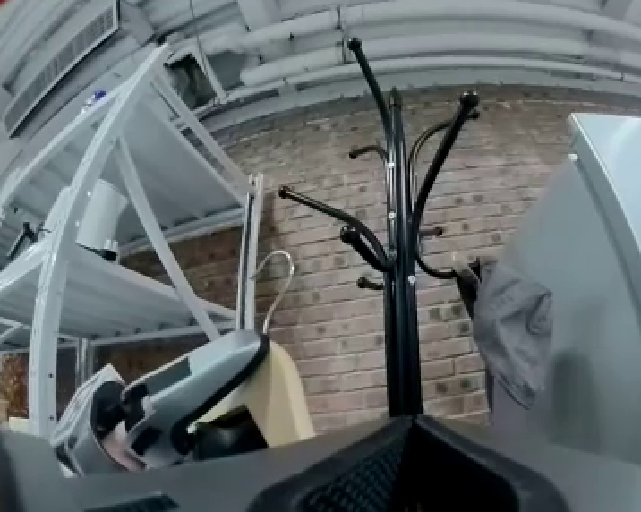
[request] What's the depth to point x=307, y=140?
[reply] approximately 130.6 cm
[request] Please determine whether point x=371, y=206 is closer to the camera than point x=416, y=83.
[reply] yes
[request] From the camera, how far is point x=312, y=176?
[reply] approximately 119.6 cm
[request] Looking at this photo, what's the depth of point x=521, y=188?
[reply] approximately 85.8 cm
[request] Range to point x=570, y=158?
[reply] approximately 29.9 cm
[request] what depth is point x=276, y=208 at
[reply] approximately 118.4 cm
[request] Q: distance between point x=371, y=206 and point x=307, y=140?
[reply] approximately 52.3 cm
